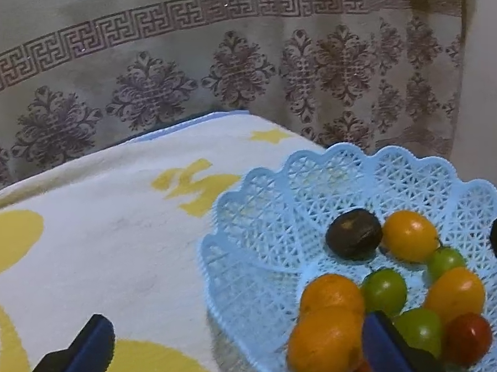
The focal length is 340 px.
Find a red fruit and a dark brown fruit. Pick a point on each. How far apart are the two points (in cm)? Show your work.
Red fruit: pixel (466, 335), depth ~ 13.7 cm
Dark brown fruit: pixel (356, 233), depth ~ 22.7 cm
Gap in the image plane ~ 6.0 cm
Depth gap = 22.7 - 13.7 = 9.0 cm
Distance = sqrt(gap in the image plane**2 + depth gap**2) = sqrt(6.0**2 + 9.0**2) = 10.8 cm
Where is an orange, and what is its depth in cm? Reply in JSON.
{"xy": [408, 233], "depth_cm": 21.5}
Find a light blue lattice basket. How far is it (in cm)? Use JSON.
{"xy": [263, 250], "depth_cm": 22.9}
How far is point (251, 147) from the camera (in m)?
0.375
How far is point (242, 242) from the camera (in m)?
0.218
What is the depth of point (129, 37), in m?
0.426
